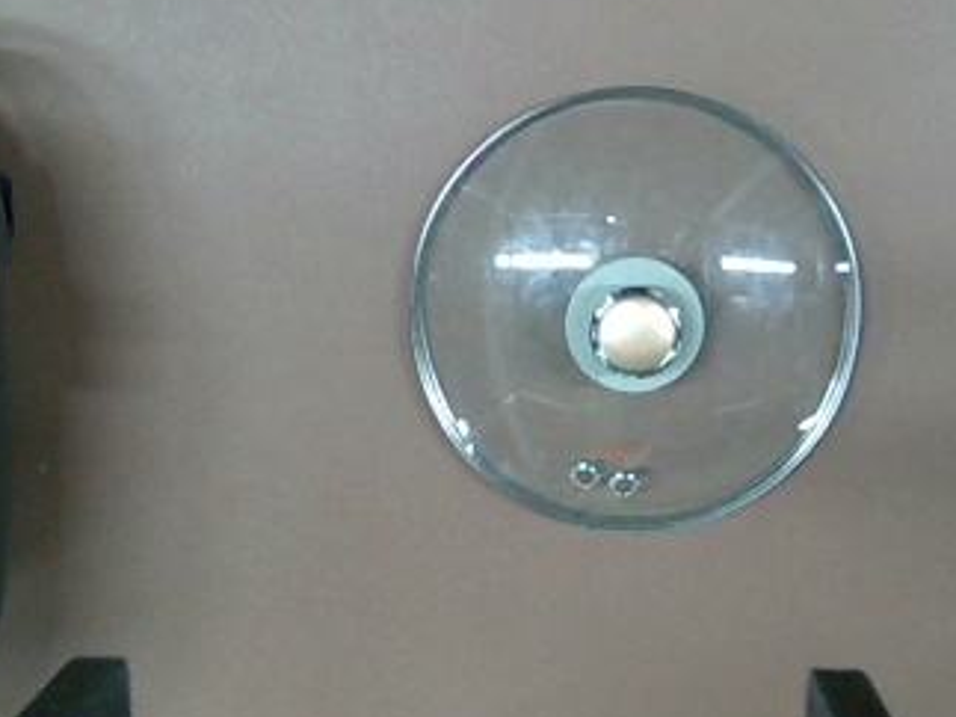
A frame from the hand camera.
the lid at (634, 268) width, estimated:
24cm
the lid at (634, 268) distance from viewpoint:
59cm
